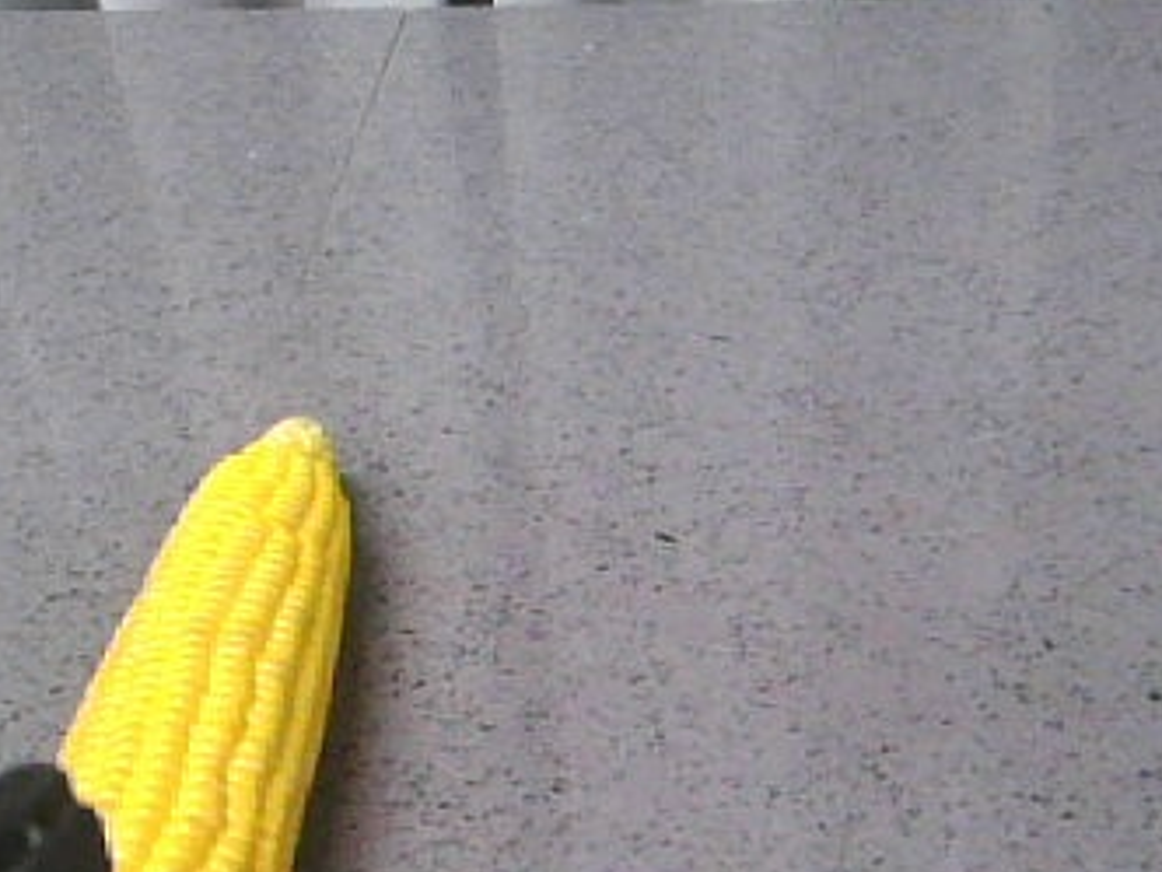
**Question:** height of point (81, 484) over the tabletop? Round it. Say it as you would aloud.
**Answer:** Zero centimetres

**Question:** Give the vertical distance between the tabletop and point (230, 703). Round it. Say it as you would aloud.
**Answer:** Five centimetres

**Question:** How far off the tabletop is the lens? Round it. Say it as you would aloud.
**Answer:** Twenty-nine centimetres

